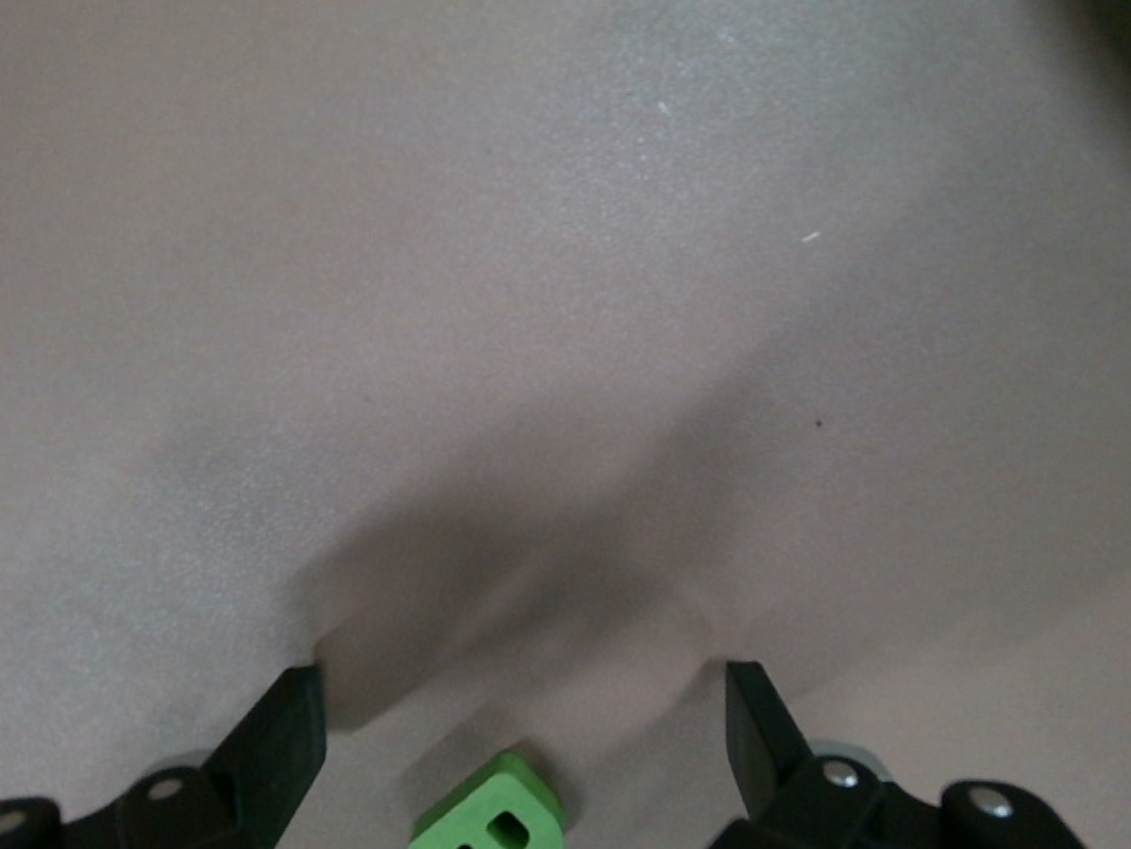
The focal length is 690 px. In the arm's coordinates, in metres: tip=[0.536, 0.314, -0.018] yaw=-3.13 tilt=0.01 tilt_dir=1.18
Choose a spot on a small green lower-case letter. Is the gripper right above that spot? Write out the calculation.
Small green lower-case letter: at (504, 809)
Where the gripper would land: (524, 676)
Gap right in the image: about -0.004 m
Gap up in the image: about -0.020 m
Image right, in the arm's axes = (cos(yaw), sin(yaw)) = (cos(-3.13), sin(-3.13)) = (-1.000, -0.012)
Image up, in the arm's axes = (-sin(yaw), cos(yaw)) = (0.012, -1.000)
Move = gap right * image right + gap up * image up = -0.004 * (-1.000, -0.012) + (-0.020) * (0.012, -1.000) = (0.004, 0.020) m
New position = tip + move = (0.536, 0.314) + (0.004, 0.020) = (0.540, 0.334) m
Length of the move = sqrt(0.004^2 + 0.020^2) = 0.02040 m
Lined up (within 0.02 m)? 0.02040 >= 0.02, so no
